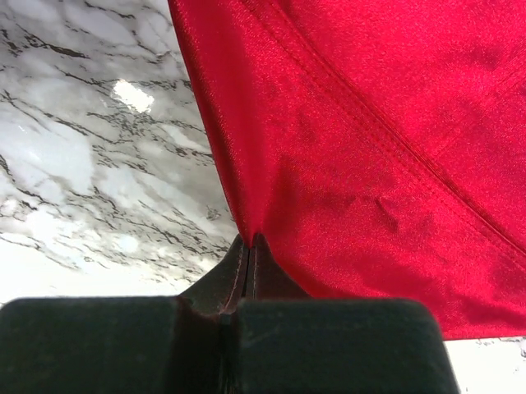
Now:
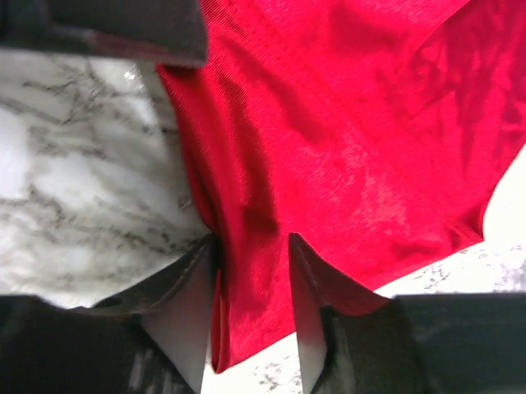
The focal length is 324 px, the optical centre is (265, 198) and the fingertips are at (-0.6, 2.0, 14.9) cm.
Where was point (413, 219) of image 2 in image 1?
[501, 281]
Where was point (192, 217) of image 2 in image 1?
[219, 227]
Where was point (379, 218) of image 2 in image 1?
[451, 270]
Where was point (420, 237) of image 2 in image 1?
[508, 303]
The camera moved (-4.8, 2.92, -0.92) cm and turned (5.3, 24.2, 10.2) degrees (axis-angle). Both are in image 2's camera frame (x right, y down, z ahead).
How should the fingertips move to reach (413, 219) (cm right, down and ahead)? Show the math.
Same point in image 1: (501, 281)
Lens distortion: small
With the camera's turn undone = (501, 281) rotated by (-5.3, -24.2, -10.2) degrees = (347, 270)
Disparity in x = 347 − 413 = -66 px
Pixels from centre = 347 − 265 = 82 px
Depth = (focal length × move right − pixels from centre × move ahead) / disparity = (324 × (-4.8) − 82 × (-0.92)) / (-66) = (-1555.2 − (-75.44)) / (-66) = -1479.76 / (-66) = 22.4 cm
Right of the camera ≈ 10.4 cm
Down from the camera ≈ 1.5 cm
From the fingertips = (right, down, depth) − fingertips = (10.4, 1.5, 22.4) − (-0.6, 2.0, 14.9) = (11.0, -0.5, 7.5) cm
If I closed now, would that point be between the fingertips? no
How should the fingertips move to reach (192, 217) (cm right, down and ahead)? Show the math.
Same point in image 1: (219, 227)
Lens distortion: small
With the camera's turn undone = (219, 227) rotated by (-5.3, -24.2, -10.2) degrees = (70, 288)
Disparity in x = 70 − 192 = -122 px
Pixels from centre = 70 − 265 = -195 px
Depth = (focal length × move right − pixels from centre × move ahead) / disparity = (324 × (-4.8) − (-195) × (-0.92)) / (-122) = (-1555.2 − 179.4) / (-122) = -1734.6 / (-122) = 14.2 cm
Right of the camera = (x − centre x) × depth / focal length = (192 − 265) × 14.2 / 324 = -3.2 cm
Down from the camera = (y − centre y) × depth / focal length = (217 − 198) × 14.2 / 324 = 0.8 cm
From the fingertips = (right, down, depth) − fingertips = (-3.2, 0.8, 14.2) − (-0.6, 2.0, 14.9) = (-2.6, -1.2, -0.7) cm
If I closed now, would that point be between the fingertips? maybe
